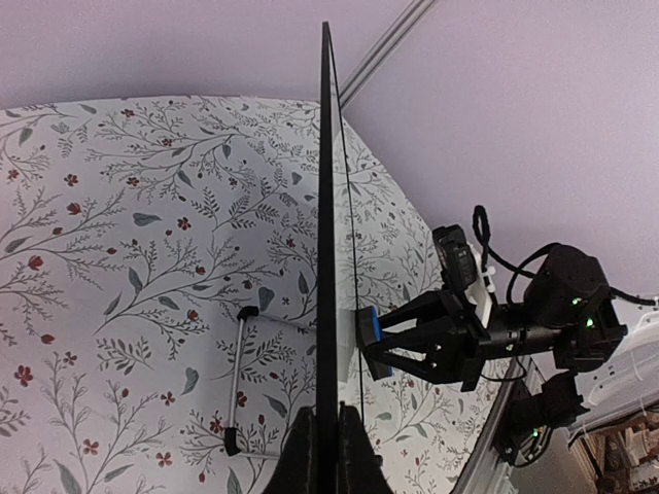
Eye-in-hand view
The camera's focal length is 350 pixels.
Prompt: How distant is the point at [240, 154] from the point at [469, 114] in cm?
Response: Approx. 46.7cm

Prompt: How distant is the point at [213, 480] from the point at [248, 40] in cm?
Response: Approx. 59.1cm

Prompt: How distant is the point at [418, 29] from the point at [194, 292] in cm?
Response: Approx. 69.8cm

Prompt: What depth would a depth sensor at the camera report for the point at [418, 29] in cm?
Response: Approx. 65.8cm

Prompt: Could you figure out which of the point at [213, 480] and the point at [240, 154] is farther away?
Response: The point at [240, 154]

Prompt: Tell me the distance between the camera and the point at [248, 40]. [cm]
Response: Approx. 49.8cm

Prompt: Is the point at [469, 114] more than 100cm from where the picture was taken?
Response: No

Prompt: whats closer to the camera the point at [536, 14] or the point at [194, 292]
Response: The point at [194, 292]

